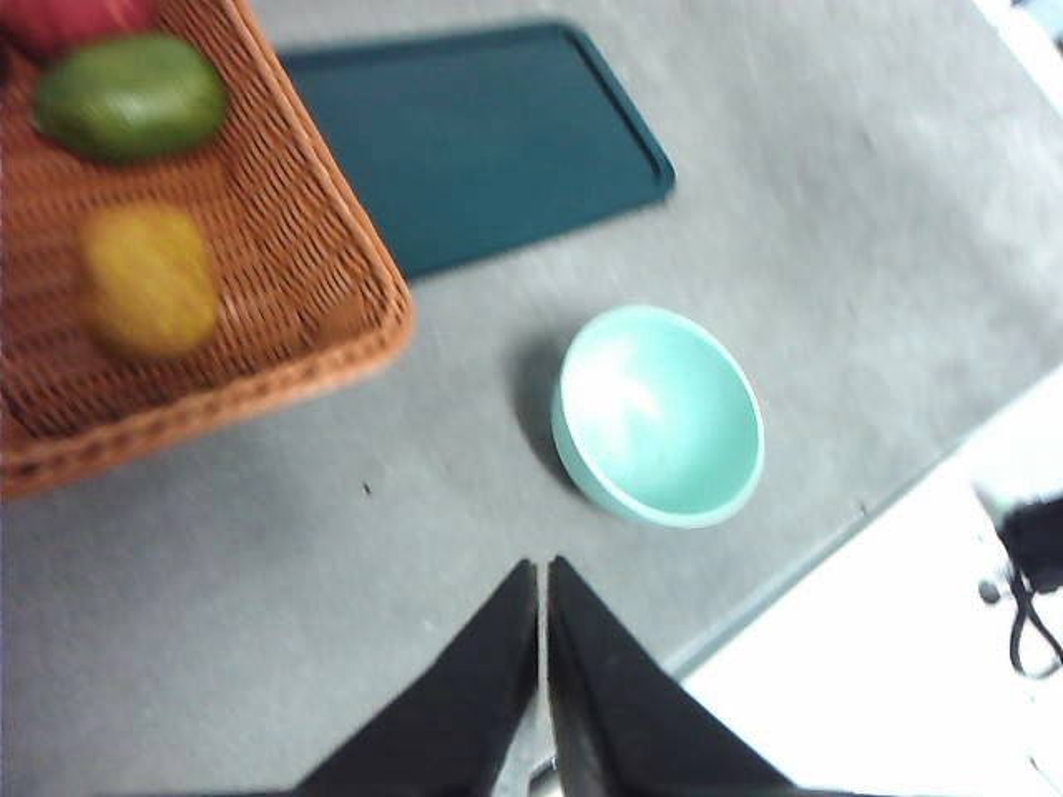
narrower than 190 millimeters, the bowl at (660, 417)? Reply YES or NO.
YES
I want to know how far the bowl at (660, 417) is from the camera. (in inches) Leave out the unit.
18.0
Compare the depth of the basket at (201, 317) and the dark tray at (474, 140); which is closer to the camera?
basket
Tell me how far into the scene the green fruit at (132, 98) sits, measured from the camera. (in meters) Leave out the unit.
0.336
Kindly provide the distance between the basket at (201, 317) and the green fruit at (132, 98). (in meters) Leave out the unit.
0.109
